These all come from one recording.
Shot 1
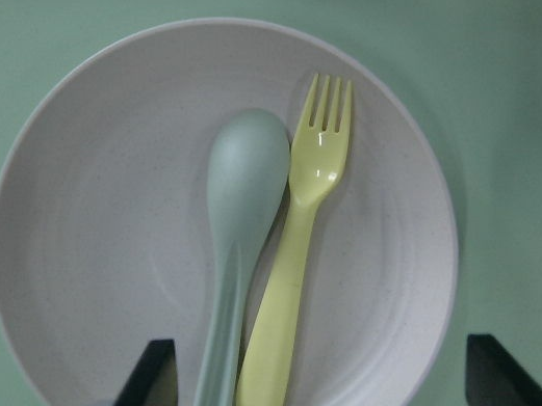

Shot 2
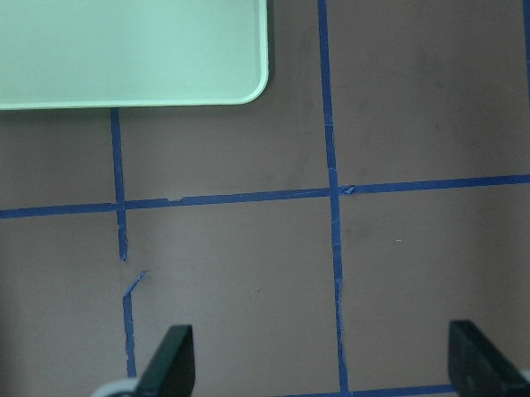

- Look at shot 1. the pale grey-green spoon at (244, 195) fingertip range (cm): 7.6
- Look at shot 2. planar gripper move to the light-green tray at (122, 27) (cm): left by 20.1, up by 19.9
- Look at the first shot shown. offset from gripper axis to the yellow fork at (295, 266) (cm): left by 0.6, up by 1.1
